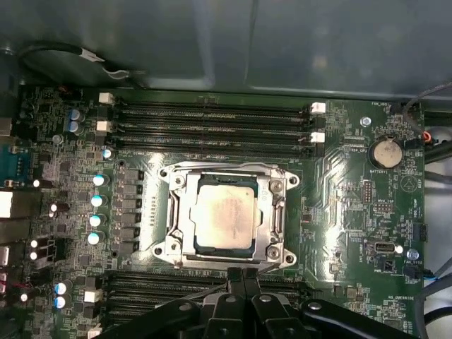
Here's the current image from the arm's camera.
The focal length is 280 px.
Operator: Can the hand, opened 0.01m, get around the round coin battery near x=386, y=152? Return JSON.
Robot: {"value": false}
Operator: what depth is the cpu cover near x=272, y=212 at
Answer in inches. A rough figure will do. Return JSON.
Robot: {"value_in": 8}
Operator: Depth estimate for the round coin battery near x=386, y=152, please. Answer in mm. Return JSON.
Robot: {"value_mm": 198}
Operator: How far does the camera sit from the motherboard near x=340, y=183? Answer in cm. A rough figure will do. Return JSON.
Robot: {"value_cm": 20}
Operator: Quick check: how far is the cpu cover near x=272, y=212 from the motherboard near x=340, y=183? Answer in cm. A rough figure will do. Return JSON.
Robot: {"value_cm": 5}
